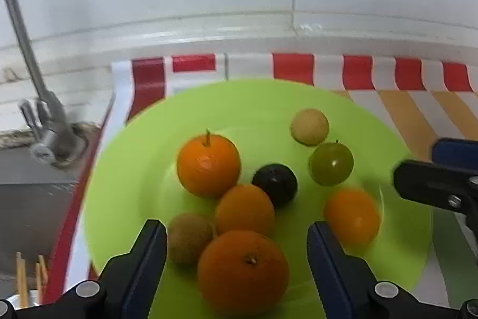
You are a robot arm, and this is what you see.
If the camera panned right, would the green plate at <133, 185>'s distance from the centre of the view grow?
yes
Turn this picture through a full turn: is the green plate at <133, 185> then on the left or right of it?
left
